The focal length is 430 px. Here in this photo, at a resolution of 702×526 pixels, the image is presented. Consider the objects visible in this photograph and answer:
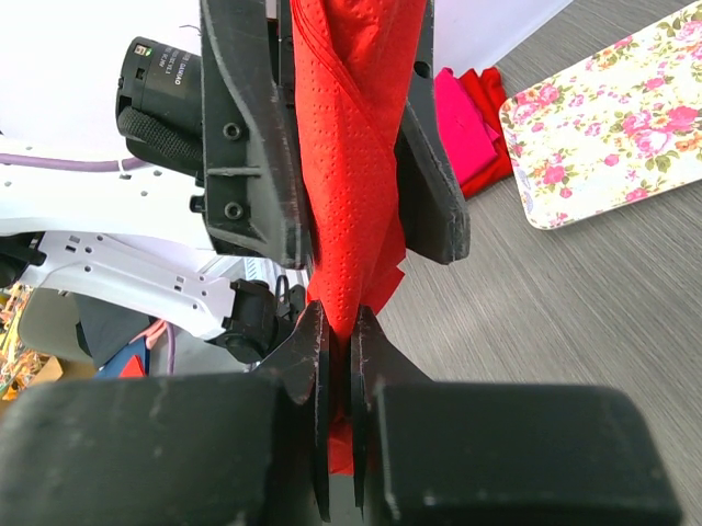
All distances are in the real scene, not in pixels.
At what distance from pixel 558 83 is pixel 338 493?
550 mm

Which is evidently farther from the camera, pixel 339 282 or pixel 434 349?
pixel 434 349

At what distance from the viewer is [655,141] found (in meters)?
0.42

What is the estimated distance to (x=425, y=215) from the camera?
0.13 m

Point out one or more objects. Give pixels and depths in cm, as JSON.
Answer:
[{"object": "roll", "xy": [351, 143], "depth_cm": 10.0}]

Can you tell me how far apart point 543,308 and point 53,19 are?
64.4cm

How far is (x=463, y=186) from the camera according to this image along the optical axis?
1.738 ft

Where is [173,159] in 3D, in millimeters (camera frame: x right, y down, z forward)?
(-106, -61, 254)

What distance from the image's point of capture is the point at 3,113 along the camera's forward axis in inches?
22.36

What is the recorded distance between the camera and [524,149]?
0.52 metres

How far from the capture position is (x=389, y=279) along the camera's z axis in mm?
146

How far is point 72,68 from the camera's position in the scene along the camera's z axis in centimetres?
54.8

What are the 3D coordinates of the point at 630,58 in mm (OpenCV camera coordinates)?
(315, -232, 483)

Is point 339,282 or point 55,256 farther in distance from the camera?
point 55,256

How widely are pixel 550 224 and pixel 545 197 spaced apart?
0.04 metres

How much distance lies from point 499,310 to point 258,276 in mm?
439

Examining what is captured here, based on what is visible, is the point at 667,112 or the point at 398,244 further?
the point at 667,112

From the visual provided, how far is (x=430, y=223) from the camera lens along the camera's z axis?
0.415 feet
